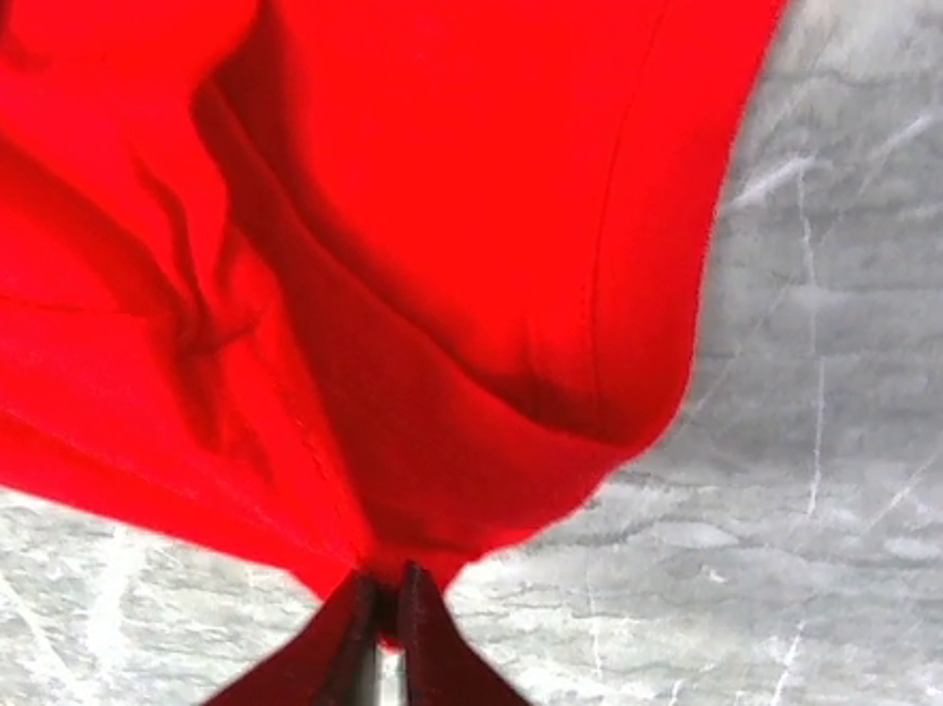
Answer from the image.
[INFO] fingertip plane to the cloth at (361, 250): 3.4 cm.
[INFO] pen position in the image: Not found.
